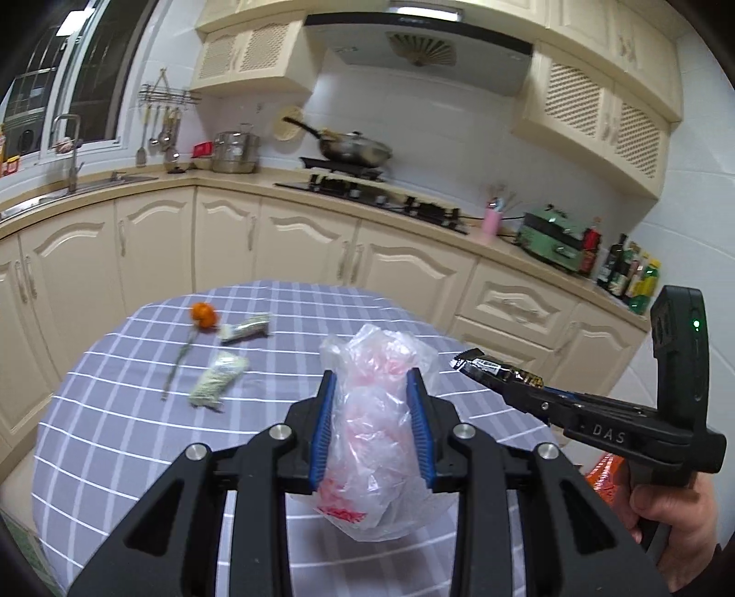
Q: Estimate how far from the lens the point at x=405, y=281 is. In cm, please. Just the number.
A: 95
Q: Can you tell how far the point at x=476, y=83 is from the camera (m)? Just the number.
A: 1.00
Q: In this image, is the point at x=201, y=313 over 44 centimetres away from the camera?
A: no
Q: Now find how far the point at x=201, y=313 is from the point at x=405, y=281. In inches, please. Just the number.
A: 29
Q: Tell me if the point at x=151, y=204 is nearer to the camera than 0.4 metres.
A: no
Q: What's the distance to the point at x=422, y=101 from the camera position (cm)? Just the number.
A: 113
